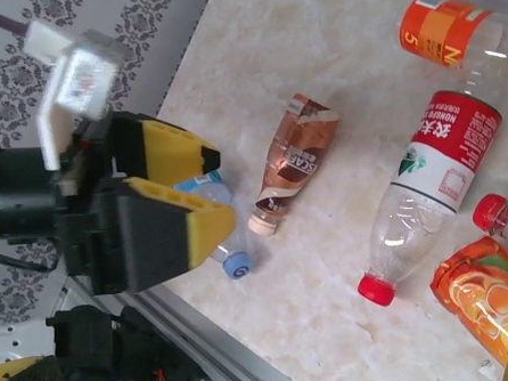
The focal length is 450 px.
Question: Suppose the red cap seen at x=374, y=289 stays put and the orange pouch-like bottle seen at x=480, y=283 is blown toward it. Would the orange pouch-like bottle seen at x=480, y=283 drift to the right in the photo?
Answer: no

Question: Which way does the orange pouch-like bottle seen at x=480, y=283 travel if it's shoved outward, away from the photo's middle, left or right?
Answer: right

